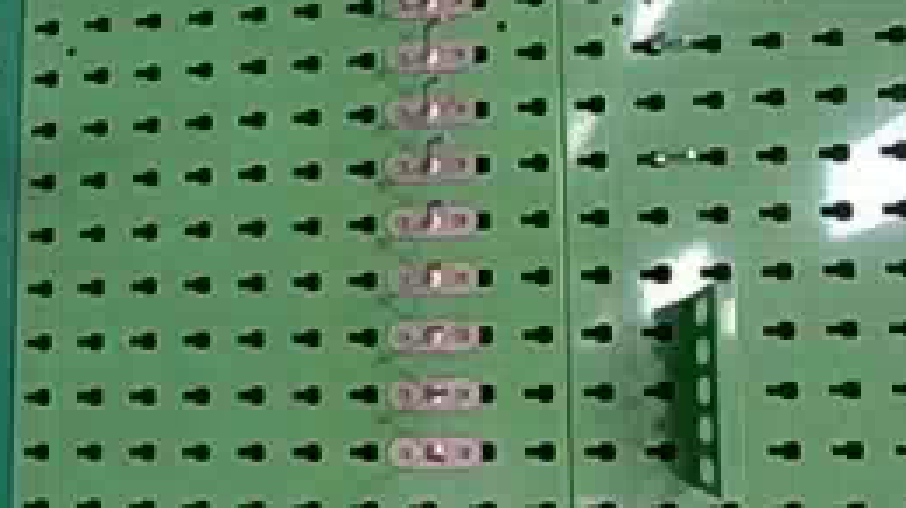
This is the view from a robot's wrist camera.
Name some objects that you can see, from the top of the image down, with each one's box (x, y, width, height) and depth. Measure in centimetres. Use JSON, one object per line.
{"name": "metal hook", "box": [633, 32, 88, 24], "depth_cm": 65.4}
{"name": "green metal holder", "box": [644, 287, 80, 210], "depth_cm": 61.4}

